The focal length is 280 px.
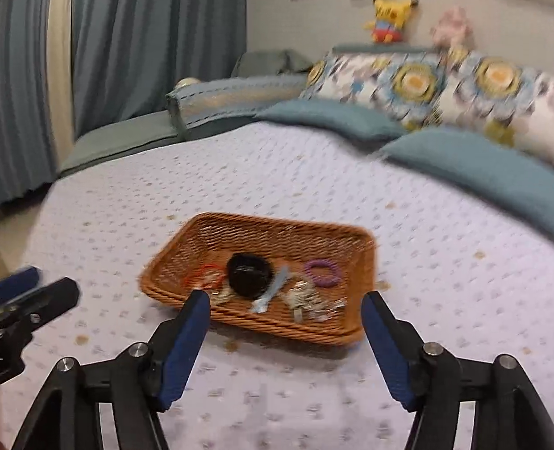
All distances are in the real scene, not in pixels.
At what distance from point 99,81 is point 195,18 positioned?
3.127ft

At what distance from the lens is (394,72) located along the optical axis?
33.49 inches

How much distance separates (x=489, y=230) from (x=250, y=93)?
1.139 m

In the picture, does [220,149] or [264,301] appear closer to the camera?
[264,301]

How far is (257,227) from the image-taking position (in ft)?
1.393

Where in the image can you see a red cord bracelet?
[204, 273]

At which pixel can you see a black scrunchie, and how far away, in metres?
(250,276), 0.332 metres

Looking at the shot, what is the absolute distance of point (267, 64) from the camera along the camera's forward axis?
1742 millimetres

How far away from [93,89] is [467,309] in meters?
2.424

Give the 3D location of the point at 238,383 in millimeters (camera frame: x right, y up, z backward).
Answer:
(-43, -171, -260)

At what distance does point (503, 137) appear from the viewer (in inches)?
22.13

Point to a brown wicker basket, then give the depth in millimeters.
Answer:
(209, 235), 450 millimeters

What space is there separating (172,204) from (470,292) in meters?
0.626

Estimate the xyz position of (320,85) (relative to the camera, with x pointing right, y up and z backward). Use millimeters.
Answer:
(194, 640, -1134)

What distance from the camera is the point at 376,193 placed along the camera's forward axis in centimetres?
61.0

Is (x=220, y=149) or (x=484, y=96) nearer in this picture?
(x=484, y=96)

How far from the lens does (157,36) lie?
5.607ft

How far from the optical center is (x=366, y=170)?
27.79 inches

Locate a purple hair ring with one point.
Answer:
(321, 272)

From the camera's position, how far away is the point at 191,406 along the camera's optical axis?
0.758 ft

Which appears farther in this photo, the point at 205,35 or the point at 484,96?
the point at 205,35

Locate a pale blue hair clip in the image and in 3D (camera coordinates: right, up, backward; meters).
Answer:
[272,293], at (-0.006, -0.087, -0.339)
